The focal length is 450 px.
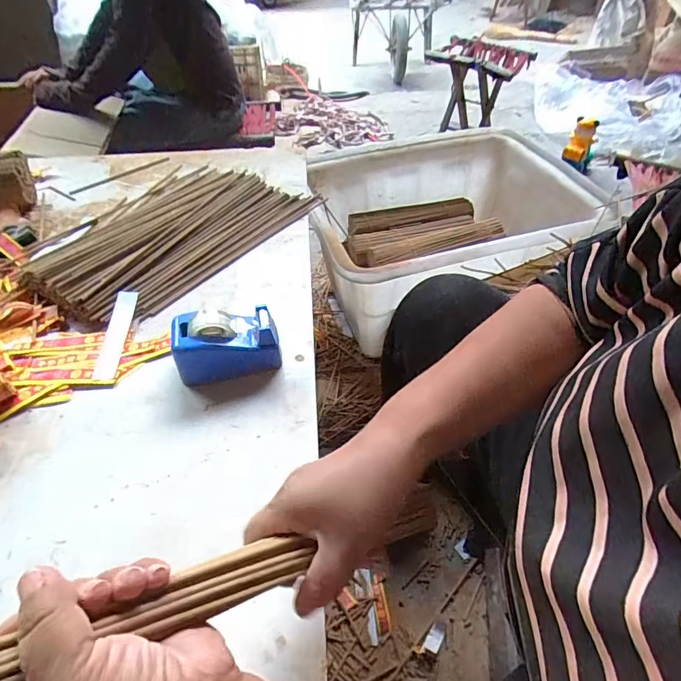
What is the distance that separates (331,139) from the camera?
1719mm

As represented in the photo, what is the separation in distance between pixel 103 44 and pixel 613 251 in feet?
3.897

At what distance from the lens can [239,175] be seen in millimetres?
669

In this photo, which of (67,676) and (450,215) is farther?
(450,215)

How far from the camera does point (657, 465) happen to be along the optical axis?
7.90 inches

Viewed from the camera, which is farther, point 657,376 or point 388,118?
point 388,118

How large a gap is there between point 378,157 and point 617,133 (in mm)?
1085

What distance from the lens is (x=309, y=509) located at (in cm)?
25.5

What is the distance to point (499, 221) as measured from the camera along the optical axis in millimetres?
1021

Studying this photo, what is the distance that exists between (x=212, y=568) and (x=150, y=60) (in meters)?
1.149

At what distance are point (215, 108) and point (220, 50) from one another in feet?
0.444

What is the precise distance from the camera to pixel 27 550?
34.4cm

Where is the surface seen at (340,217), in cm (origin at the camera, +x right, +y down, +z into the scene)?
(0.1, -29.0, 106.7)

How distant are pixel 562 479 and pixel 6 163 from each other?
752 mm

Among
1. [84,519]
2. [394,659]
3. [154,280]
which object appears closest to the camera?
[84,519]

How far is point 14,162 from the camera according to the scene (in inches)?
24.56

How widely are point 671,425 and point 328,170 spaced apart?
0.940 m

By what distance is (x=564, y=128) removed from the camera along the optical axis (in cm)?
172.5

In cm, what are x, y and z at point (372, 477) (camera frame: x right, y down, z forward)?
(1.8, 7.8, 25.9)

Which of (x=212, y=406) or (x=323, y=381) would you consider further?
(x=323, y=381)

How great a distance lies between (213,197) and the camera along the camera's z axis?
63.6 cm

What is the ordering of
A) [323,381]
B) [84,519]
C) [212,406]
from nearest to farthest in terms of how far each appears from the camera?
[84,519], [212,406], [323,381]

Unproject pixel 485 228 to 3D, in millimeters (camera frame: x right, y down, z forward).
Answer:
(326, -252, 1019)
